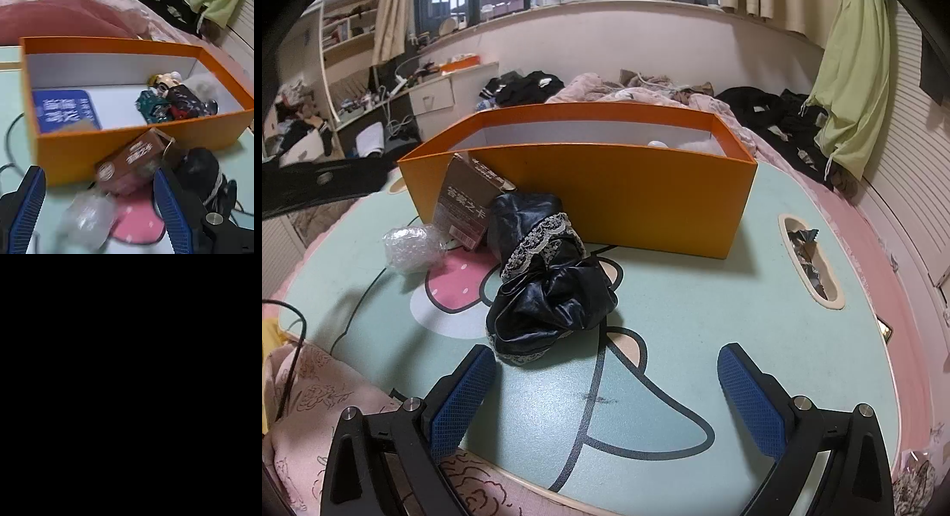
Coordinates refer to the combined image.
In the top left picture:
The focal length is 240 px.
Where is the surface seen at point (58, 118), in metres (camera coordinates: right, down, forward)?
(-0.059, -0.007, 0.202)

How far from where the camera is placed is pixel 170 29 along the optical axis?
0.855 metres

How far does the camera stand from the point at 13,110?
0.737 ft

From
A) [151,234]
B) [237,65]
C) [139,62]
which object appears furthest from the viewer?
[237,65]

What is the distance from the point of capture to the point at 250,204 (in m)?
0.235

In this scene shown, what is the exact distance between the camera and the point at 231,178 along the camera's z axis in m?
0.254

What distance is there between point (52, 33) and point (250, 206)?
35.2 centimetres

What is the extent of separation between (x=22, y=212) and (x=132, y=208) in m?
0.134

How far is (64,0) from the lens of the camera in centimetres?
40.2

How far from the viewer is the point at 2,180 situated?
0.172 meters

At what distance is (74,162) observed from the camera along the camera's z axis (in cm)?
16.9

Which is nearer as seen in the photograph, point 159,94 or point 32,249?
point 32,249

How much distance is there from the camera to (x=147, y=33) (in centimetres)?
80.8

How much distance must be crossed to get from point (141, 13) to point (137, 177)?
66.1 centimetres

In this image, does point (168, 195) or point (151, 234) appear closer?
point (168, 195)

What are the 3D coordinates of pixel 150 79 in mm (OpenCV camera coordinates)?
(32, -62, 312)

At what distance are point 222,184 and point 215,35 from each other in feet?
3.736
